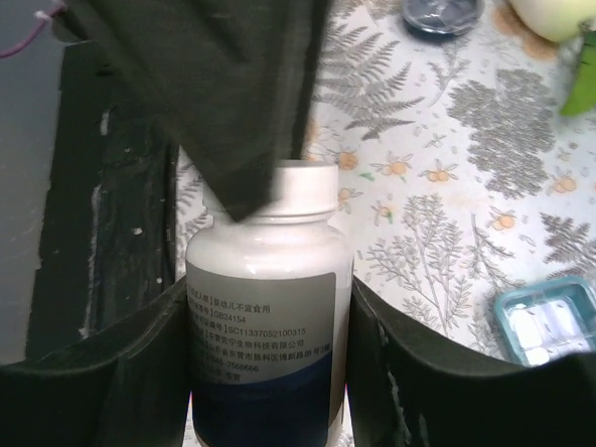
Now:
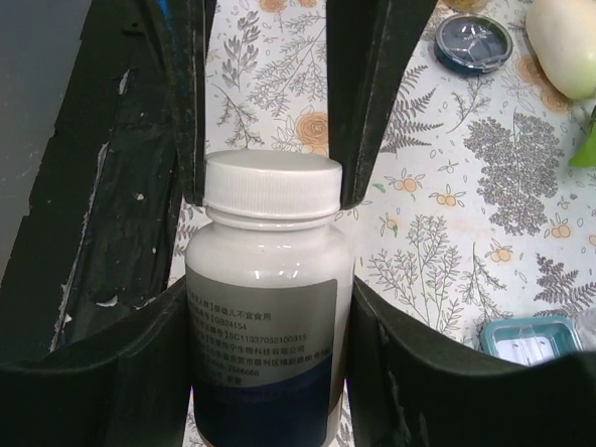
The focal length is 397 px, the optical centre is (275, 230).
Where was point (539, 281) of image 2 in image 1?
[548, 242]
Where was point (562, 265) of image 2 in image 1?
[571, 220]
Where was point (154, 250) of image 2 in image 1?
[159, 280]
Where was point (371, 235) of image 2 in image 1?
[366, 226]
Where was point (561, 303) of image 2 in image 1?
[575, 261]
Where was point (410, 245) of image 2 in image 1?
[407, 229]
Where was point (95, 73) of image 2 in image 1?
[78, 120]
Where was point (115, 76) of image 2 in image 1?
[96, 118]
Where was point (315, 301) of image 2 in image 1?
moved
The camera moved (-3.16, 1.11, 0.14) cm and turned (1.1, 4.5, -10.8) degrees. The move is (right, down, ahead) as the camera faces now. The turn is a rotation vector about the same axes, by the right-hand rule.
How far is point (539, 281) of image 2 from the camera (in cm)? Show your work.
Same point in image 1: (548, 242)
Lens distortion: small
With the camera's turn undone = (548, 242) rotated by (-1.1, -4.5, 10.8) degrees = (498, 295)
Parallax in x = 498 − 539 = -41 px
Pixels from centre = 498 − 275 = 223 px
Depth = (focal length × move right − pixels from centre × move ahead) ÷ parallax = (397 × (-3.16) − 223 × 0.14) ÷ (-41) = (-1254.52 − 31.22) ÷ (-41) = -1285.74 ÷ (-41) = 31.4 cm
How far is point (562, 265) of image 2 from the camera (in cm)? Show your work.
Same point in image 1: (571, 220)
Lens distortion: small
With the camera's turn undone = (571, 220) rotated by (-1.1, -4.5, 10.8) degrees = (522, 278)
Parallax in x = 522 − 562 = -40 px
Pixels from centre = 522 − 275 = 247 px
Depth = (focal length × move right − pixels from centre × move ahead) ÷ parallax = (397 × (-3.16) − 247 × 0.14) ÷ (-40) = (-1254.52 − 34.58) ÷ (-40) = -1289.1 ÷ (-40) = 32.2 cm
